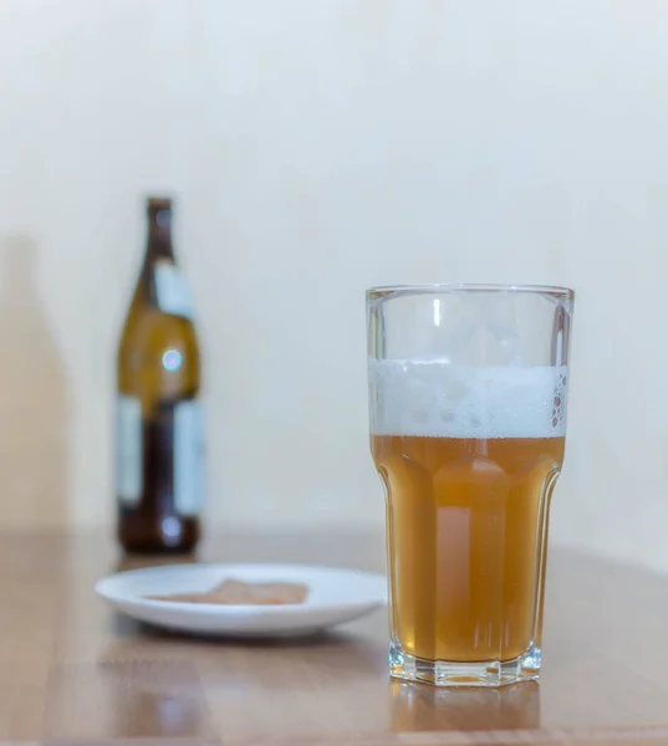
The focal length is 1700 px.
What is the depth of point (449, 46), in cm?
142.2
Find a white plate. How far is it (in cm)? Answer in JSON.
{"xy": [245, 619], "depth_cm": 76.9}
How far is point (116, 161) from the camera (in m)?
1.361
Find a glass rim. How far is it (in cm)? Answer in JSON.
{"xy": [468, 287], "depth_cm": 71.1}
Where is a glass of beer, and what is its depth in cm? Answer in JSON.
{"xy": [468, 471], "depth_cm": 72.1}
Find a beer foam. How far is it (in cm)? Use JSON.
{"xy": [467, 399], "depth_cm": 70.9}
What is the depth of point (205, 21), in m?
1.374
